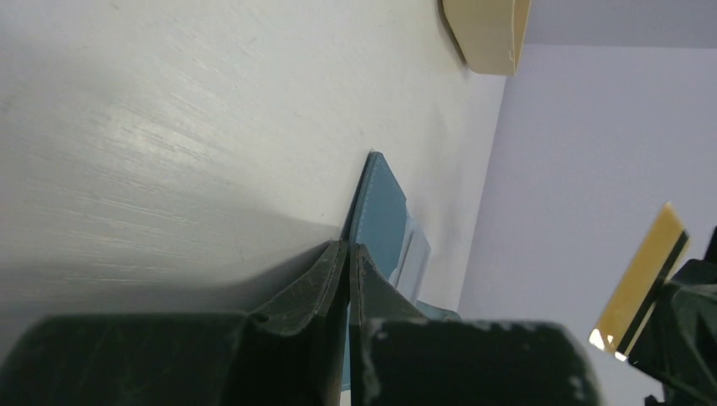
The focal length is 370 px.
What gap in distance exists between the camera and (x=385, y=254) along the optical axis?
204mm

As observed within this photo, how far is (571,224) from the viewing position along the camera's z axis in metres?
0.721

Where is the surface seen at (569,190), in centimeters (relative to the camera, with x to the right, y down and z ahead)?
(41.4, -3.3, 73.3)

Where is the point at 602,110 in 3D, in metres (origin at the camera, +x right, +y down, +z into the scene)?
(0.484, -0.197, 0.737)

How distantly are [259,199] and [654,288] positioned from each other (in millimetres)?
243

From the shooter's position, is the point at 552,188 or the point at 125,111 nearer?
the point at 125,111

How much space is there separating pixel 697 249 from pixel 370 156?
2.504 ft

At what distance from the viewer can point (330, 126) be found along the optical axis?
0.430ft

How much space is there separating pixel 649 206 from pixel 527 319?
1.020 ft

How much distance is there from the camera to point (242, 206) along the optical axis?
0.317 feet

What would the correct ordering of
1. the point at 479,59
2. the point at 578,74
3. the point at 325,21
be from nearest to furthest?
1. the point at 325,21
2. the point at 479,59
3. the point at 578,74

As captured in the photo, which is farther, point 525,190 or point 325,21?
point 525,190

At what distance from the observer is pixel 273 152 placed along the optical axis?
10.4 cm

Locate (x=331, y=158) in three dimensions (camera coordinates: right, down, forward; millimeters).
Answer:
(-12, -18, 136)

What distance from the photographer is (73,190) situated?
0.059m

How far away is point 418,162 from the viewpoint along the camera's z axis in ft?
0.831

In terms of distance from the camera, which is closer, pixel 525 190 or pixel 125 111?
pixel 125 111

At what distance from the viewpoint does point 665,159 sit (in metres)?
0.684

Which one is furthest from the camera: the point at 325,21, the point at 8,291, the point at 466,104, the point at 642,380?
the point at 642,380

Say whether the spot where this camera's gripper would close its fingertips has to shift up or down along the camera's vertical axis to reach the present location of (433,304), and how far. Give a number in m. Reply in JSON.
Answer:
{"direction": "down", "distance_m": 0.102}

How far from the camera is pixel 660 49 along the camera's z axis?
718 mm

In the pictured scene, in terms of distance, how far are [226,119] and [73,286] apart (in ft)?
0.147

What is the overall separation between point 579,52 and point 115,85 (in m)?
0.923

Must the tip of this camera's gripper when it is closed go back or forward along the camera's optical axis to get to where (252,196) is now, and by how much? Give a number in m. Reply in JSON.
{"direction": "back", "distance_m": 0.050}

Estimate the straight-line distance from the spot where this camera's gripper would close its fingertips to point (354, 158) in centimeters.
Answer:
3.8

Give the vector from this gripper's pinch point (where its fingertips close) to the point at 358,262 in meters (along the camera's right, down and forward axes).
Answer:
(0.003, 0.001, -0.034)

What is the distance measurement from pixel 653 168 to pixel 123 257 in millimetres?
863
